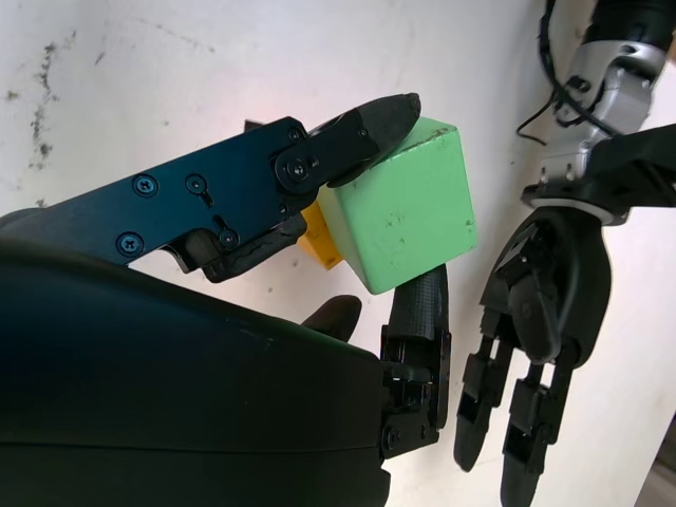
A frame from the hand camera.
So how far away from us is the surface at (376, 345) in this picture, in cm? about 36 centimetres
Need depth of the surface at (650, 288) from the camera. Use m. about 0.51 metres
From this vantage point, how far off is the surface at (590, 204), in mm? about 297 millimetres
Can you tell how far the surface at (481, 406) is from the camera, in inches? about 14 inches
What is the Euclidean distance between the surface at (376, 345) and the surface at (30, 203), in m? about 0.26 metres
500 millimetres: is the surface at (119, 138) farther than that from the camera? no
